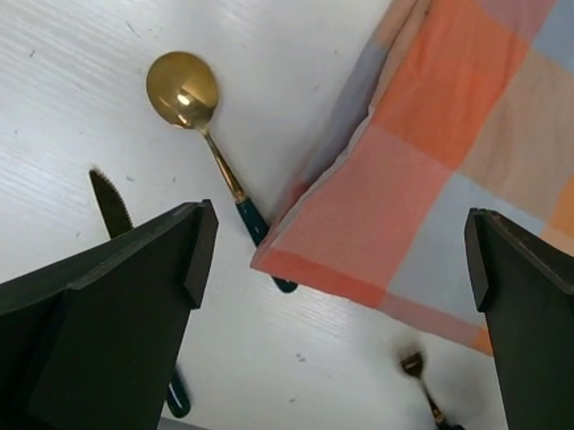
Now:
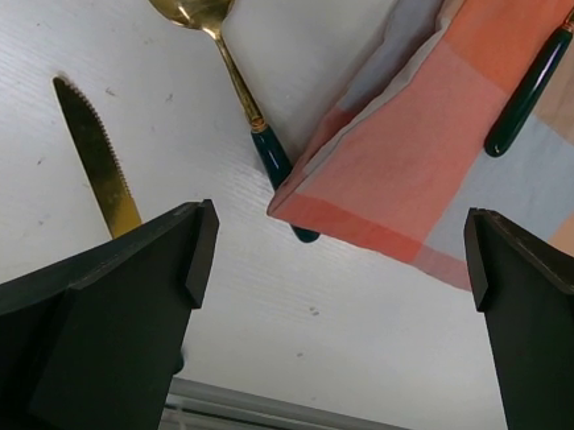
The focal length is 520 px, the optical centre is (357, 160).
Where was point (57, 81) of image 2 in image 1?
[92, 172]
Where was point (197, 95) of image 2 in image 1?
[193, 177]
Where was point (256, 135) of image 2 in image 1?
[239, 205]
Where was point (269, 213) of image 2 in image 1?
[252, 265]
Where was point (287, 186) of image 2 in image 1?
[264, 243]
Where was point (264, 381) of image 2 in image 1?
[262, 428]
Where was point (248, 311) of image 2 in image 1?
[244, 359]
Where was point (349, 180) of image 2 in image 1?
[313, 236]
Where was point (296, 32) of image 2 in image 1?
[265, 126]
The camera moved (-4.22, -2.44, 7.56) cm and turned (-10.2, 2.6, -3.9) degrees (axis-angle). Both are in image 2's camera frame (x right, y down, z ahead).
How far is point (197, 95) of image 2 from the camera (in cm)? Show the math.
Same point in image 1: (193, 177)
Lens distortion: small
Corrected for the turn = (193, 177) rotated by (10.2, -2.6, 3.9) degrees = (167, 71)
Shift in x = 167 − 197 = -30 px
Pixels from centre = 167 − 357 = -190 px
Depth = (focal length × move right − pixels from centre × move ahead) / shift = (520 × (-4.22) − (-190) × 7.56) / (-30) = (-2194.4 − (-1436.4)) / (-30) = -758 / (-30) = 25.3 cm
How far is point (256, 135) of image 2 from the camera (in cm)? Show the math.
Same point in image 1: (239, 205)
Lens distortion: small
Corrected for the turn = (239, 205) rotated by (10.2, -2.6, 3.9) degrees = (214, 103)
Shift in x = 214 − 256 = -42 px
Pixels from centre = 214 − 357 = -143 px
Depth = (focal length × move right − pixels from centre × move ahead) / shift = (520 × (-4.22) − (-143) × 7.56) / (-42) = (-2194.4 − (-1081.08)) / (-42) = -1113.32 / (-42) = 26.5 cm
